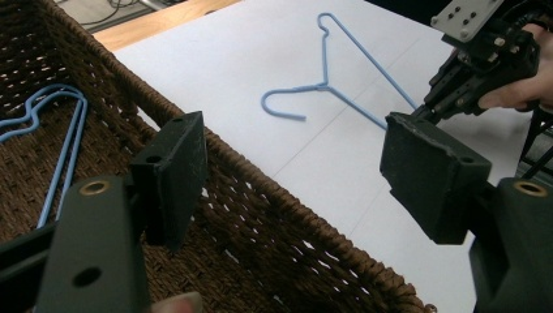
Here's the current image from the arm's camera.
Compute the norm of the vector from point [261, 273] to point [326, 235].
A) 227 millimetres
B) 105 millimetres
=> B
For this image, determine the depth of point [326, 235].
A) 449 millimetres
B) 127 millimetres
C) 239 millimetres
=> B
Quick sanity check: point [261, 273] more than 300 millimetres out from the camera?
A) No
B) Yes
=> A
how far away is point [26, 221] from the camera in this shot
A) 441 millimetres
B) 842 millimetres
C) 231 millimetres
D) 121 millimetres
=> C
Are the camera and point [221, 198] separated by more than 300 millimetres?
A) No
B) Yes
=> A
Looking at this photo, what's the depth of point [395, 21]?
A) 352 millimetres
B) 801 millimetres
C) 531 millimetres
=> C
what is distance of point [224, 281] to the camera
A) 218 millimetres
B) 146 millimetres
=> A
